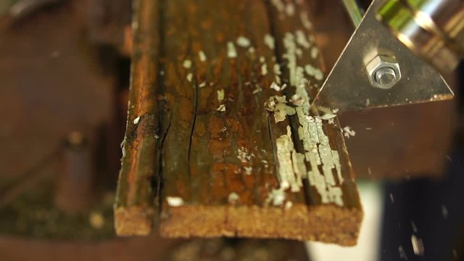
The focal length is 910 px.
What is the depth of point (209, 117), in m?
0.29
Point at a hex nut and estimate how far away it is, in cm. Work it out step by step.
Location: (383, 68)
Endpoints: (367, 72), (399, 69)
Span in pixels = sqrt((399 - 367)**2 + (72 - 69)**2) = 32 px
True span ~ 1.0 cm
Depth = focal length * true span / span in pixels = 910 * 1.0 / 32 = 28.4 cm
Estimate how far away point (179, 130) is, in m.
0.29
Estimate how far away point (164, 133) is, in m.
0.29
